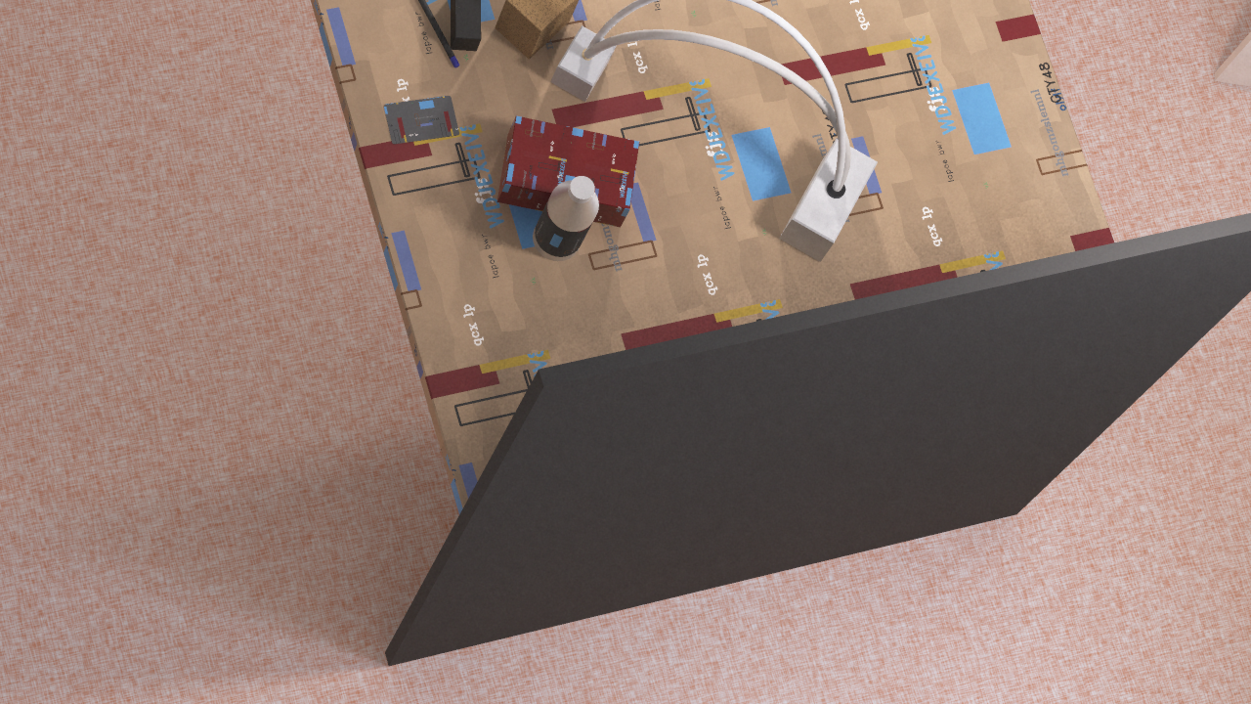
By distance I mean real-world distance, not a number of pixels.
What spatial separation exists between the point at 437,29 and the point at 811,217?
0.523 metres

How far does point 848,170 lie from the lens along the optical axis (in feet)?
14.062

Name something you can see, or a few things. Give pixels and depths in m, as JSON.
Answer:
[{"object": "card", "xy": [421, 119], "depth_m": 4.305}, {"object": "box", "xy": [566, 159], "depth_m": 4.262}]

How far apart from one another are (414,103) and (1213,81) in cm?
151.0

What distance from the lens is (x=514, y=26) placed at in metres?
4.327

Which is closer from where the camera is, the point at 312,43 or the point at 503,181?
the point at 503,181

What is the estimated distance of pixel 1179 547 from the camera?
5.010 m

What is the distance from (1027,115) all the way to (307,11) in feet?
3.699

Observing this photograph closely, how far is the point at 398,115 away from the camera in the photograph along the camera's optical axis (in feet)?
14.110

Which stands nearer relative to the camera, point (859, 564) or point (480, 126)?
point (480, 126)

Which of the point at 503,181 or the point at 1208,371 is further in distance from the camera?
the point at 1208,371

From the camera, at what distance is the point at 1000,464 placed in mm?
4635

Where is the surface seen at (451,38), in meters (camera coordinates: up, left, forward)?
(0.391, 0.218, 4.347)

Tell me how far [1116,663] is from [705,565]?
0.652 metres

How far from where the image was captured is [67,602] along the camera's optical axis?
15.264ft

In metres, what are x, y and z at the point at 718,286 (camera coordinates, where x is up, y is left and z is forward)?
(0.082, -0.116, 4.312)

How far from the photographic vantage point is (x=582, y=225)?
13.697 feet

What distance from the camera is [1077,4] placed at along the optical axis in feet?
17.318
